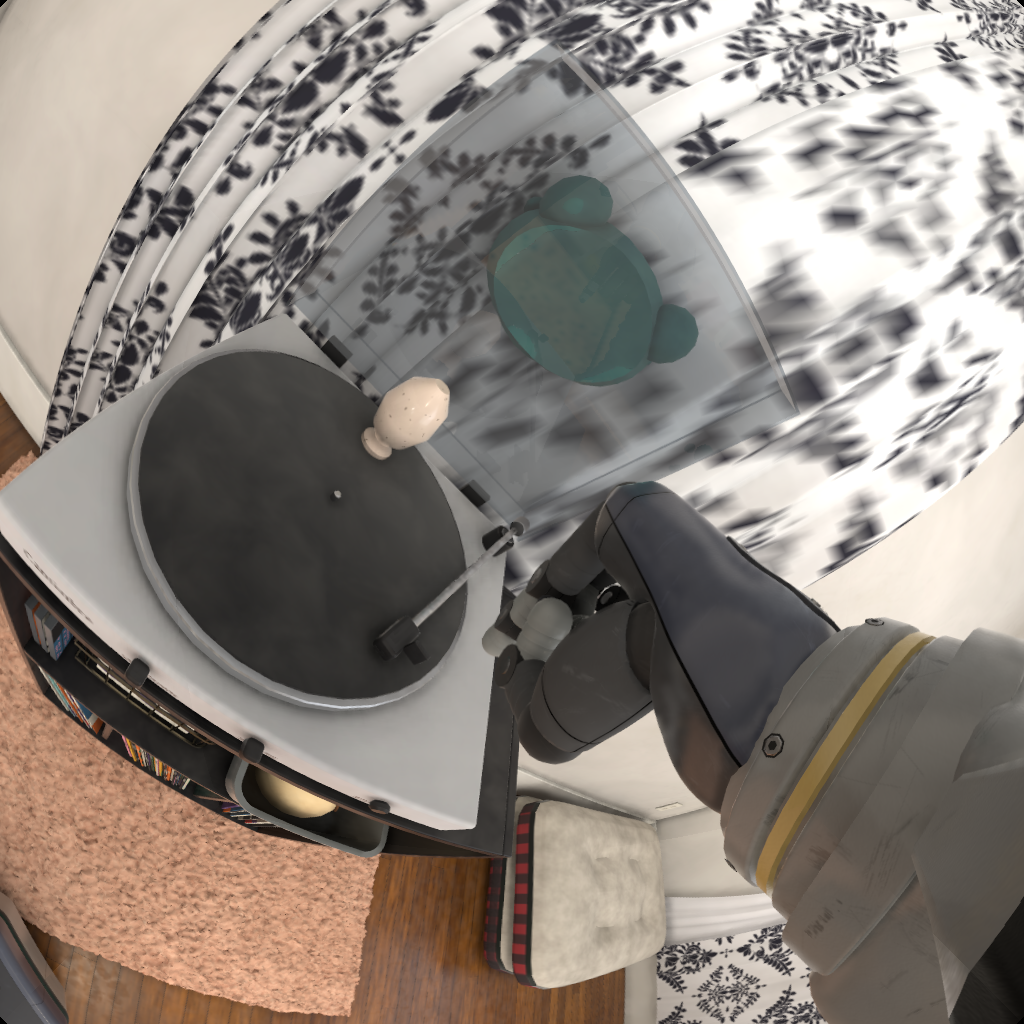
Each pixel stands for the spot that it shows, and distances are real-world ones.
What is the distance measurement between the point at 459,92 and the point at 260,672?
1.650 ft

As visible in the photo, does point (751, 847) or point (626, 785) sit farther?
point (626, 785)

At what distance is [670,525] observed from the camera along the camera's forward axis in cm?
10.7

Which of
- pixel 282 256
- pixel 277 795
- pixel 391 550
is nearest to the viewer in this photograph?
pixel 391 550

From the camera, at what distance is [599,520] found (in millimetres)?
135

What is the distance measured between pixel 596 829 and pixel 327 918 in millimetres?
982

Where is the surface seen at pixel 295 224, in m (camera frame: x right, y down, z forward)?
(-0.239, -0.318, 0.363)

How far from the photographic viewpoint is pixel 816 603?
0.073m

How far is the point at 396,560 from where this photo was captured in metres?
0.321

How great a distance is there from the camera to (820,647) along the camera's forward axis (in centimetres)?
6.1

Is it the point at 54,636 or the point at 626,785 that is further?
the point at 626,785

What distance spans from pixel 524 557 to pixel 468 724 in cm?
31.7

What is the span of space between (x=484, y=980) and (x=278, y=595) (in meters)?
1.570

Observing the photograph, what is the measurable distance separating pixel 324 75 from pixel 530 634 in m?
0.533

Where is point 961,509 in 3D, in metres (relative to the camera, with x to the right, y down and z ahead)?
(0.986, -0.005, 0.582)

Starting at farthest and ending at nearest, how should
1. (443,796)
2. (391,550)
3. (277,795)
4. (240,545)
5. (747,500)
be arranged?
1. (747,500)
2. (277,795)
3. (391,550)
4. (443,796)
5. (240,545)

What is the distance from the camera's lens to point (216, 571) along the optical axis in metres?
0.193

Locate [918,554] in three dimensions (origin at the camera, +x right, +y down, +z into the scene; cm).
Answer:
(90.7, 9.5, 66.2)

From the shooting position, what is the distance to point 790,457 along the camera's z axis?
48.9 cm

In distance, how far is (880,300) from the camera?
0.336 metres

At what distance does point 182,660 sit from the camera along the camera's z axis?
0.542 ft

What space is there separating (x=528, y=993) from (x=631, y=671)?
6.018 ft

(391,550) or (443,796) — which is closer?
(443,796)
